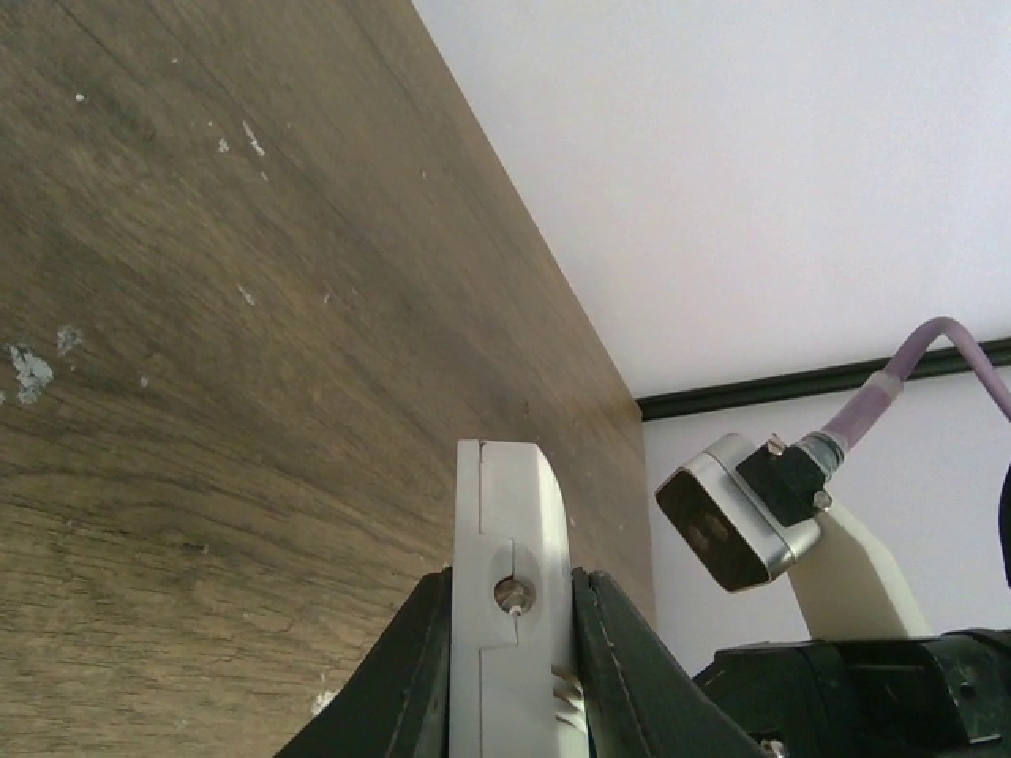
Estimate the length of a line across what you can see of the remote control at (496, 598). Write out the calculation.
True size ≈ 1.6 cm
Opposite edges: (452, 598), (571, 598)
Apparent size = 571 - 452 = 119 px
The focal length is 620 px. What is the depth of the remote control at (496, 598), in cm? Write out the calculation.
Distance from the camera = focal length * true size / apparent size = 620 * 1.6 / 119 = 8.3 cm
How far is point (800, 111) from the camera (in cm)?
54.1
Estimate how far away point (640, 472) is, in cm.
86.4
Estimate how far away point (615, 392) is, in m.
0.806
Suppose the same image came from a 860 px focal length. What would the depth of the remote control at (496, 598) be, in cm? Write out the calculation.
Distance from the camera = focal length * true size / apparent size = 860 * 1.6 / 119 = 11.6 cm
